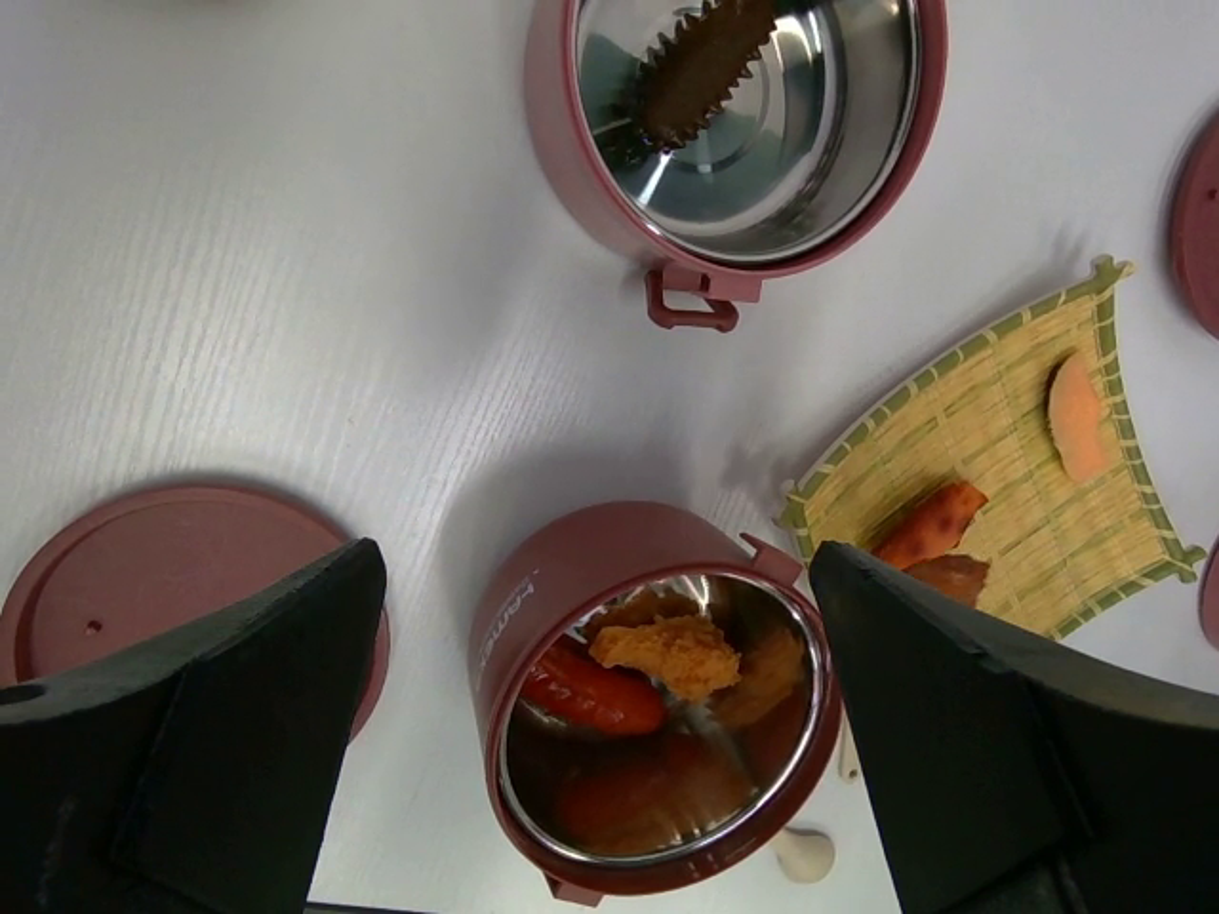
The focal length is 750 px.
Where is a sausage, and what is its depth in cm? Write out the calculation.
Location: (616, 703)
Edges: (582, 724), (610, 670)
Span in pixels = √((610 - 582)² + (724 - 670)²) = 61 px
Real span ≈ 2.8 cm
Depth = focal length × real span / span in pixels = 750 × 2.8 / 61 = 34.4 cm
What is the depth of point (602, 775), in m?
0.343
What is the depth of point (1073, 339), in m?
0.388
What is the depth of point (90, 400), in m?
0.275
